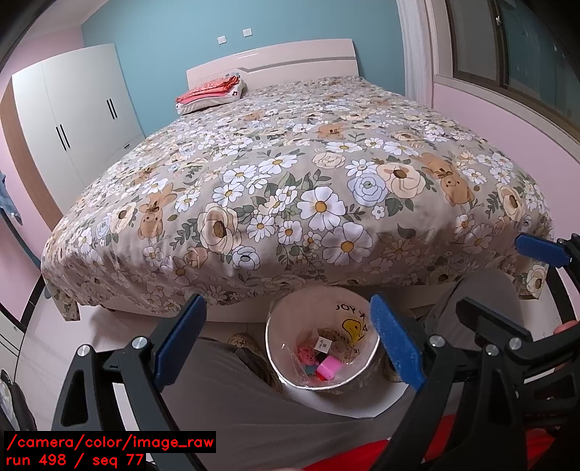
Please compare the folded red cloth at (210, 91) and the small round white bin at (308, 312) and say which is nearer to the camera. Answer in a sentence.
The small round white bin is closest.
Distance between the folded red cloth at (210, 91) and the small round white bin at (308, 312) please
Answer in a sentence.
It's about 196.1 centimeters.
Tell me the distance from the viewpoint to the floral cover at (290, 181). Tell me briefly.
38.6 centimeters or so.
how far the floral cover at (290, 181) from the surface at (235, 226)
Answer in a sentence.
That's roughly 12.4 centimeters.
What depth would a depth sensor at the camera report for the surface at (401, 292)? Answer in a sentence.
I'd estimate 58.7 centimeters.
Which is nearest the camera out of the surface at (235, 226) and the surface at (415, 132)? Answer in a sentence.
That would be the surface at (235, 226).
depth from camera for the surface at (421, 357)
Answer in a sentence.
It's roughly 6.3 centimeters from the lens.
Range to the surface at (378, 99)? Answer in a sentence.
I'd say 89.9 centimeters.
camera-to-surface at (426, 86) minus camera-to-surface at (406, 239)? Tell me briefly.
by 102.8 centimeters
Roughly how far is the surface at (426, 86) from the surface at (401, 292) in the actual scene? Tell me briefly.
roughly 194.4 centimeters
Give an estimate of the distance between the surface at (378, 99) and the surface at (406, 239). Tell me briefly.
Roughly 94.6 centimeters in a straight line.
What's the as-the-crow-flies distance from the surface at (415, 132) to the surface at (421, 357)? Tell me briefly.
Roughly 66.0 centimeters.
